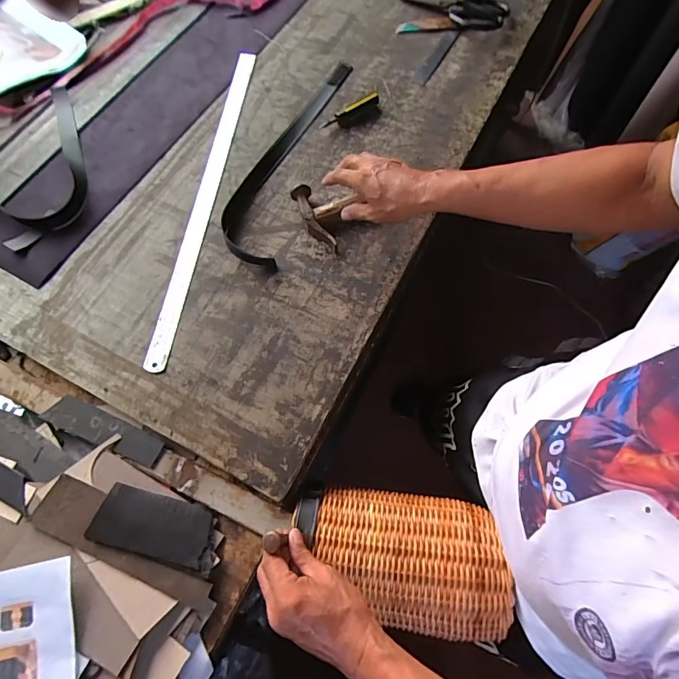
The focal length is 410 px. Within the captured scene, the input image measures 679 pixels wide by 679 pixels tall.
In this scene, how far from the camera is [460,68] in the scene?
763 millimetres

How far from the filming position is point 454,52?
0.779m

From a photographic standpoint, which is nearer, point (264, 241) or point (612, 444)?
point (612, 444)

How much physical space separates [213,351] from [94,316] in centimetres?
18.6

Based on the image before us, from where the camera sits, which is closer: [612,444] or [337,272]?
[612,444]

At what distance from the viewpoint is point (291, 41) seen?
79.4 cm

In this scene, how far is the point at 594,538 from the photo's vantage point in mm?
271

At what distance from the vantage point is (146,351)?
0.561 meters

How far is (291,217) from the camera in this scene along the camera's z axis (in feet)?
2.114

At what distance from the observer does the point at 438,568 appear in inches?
17.80

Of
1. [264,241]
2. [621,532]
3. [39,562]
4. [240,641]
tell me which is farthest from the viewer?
[240,641]

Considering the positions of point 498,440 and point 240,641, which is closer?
point 498,440

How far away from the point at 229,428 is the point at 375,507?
207 millimetres

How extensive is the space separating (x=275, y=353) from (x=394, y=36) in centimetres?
68.8

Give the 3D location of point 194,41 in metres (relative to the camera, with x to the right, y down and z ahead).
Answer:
(-0.289, -0.592, 0.811)

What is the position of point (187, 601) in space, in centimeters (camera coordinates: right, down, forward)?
(-17.0, 29.3, 45.6)

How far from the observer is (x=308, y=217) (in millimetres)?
613

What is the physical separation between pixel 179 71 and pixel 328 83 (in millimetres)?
294

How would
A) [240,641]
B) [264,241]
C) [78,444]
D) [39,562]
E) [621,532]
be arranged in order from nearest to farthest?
[621,532], [39,562], [78,444], [264,241], [240,641]

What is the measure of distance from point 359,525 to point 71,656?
1.055 ft

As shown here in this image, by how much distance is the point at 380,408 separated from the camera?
50.58 inches

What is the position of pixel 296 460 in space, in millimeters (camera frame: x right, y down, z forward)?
(-53, 149, 503)

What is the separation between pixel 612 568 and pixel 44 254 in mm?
779
